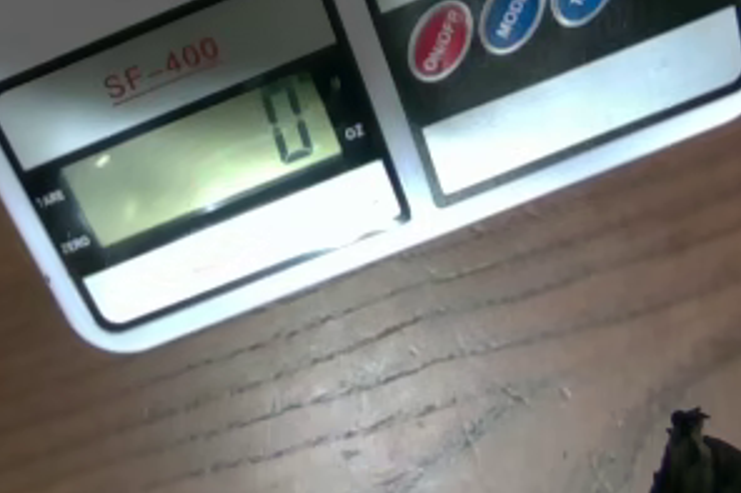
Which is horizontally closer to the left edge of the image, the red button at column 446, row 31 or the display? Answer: The display
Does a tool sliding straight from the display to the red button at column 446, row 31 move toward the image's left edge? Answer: No
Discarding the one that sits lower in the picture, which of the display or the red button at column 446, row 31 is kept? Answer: The red button
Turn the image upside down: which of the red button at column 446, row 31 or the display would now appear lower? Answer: The red button
